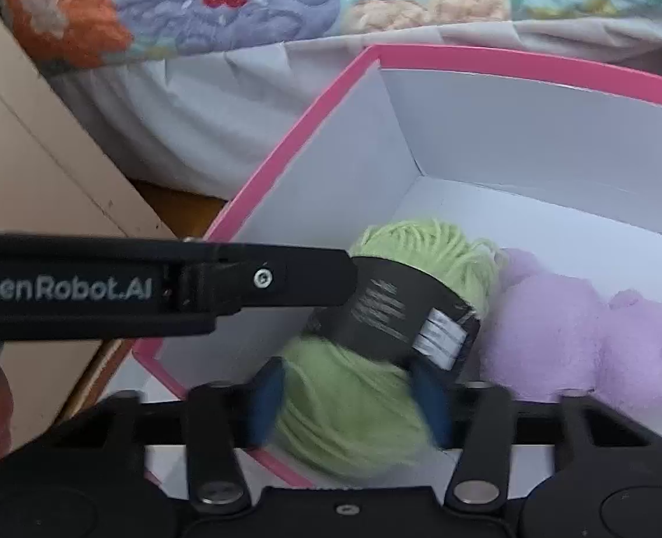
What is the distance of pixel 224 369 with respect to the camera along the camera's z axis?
19.5 centimetres

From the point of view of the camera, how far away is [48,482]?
0.053 meters

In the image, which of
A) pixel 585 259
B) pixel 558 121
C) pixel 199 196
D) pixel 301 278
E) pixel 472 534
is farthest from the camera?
pixel 199 196

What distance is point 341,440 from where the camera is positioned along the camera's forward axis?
0.411ft

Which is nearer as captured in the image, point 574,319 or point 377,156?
point 574,319

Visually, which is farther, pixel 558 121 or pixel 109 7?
pixel 109 7

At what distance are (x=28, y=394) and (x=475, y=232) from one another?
36.3 cm

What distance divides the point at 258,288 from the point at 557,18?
0.217 meters

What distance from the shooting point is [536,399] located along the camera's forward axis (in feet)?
0.545

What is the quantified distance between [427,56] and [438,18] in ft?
0.134

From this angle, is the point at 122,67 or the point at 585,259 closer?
the point at 585,259

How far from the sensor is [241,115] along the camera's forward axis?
1.002ft

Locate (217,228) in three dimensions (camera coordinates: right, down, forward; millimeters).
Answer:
(-49, -17, 181)

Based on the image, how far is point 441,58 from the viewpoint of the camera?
20.2 cm

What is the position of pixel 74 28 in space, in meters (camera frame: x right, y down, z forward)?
(-0.208, -0.191, 0.263)

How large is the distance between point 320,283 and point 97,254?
61 mm

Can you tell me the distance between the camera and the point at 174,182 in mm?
398

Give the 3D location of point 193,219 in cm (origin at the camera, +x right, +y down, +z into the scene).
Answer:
(-12.8, -4.6, 38.7)

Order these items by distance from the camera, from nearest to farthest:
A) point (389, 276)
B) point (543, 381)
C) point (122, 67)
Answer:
point (389, 276) → point (543, 381) → point (122, 67)

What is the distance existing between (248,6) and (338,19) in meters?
0.061

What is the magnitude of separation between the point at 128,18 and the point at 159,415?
295 mm

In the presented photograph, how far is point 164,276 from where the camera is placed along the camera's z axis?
0.235 ft

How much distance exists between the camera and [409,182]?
29.1 cm
